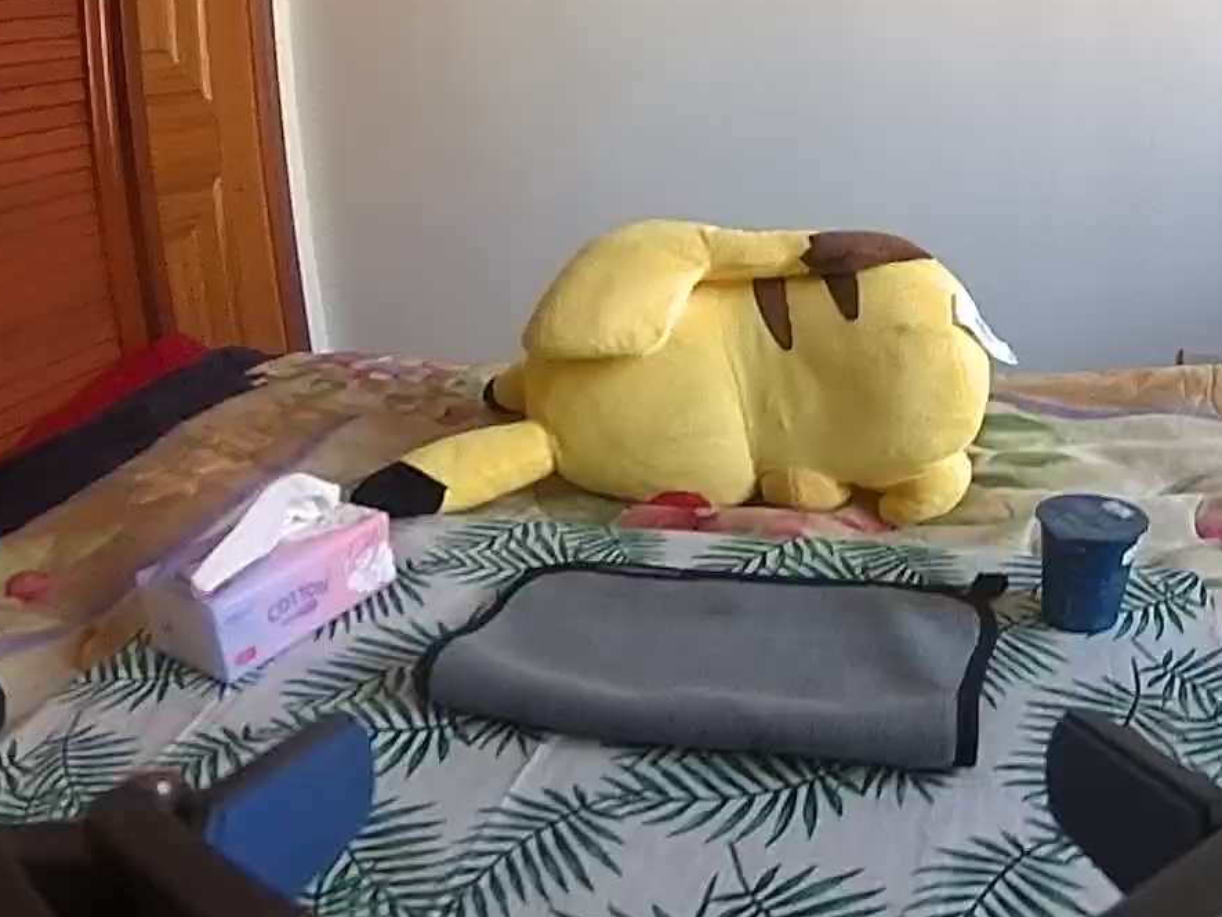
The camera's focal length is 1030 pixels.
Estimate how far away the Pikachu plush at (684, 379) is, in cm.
81.3
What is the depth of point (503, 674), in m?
0.506
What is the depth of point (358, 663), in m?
0.555
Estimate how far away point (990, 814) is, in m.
0.419
